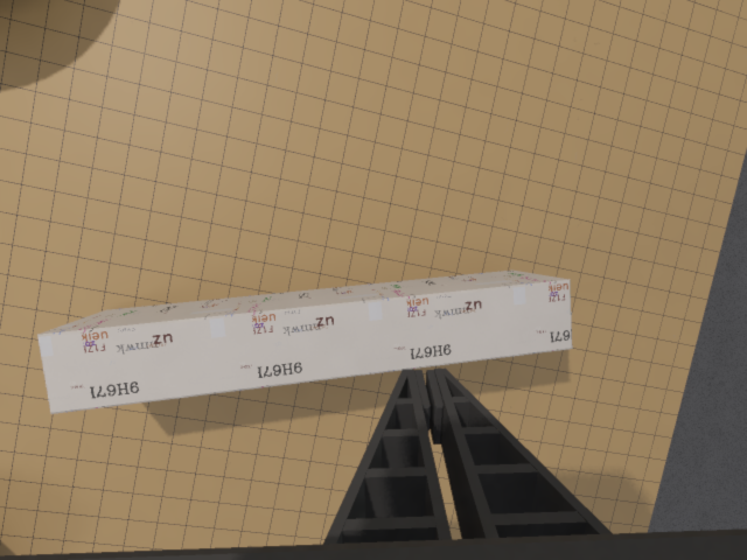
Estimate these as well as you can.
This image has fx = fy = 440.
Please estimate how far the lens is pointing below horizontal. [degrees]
80°
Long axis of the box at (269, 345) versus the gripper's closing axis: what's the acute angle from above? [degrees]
4°
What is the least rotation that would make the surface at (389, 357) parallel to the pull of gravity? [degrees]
90°
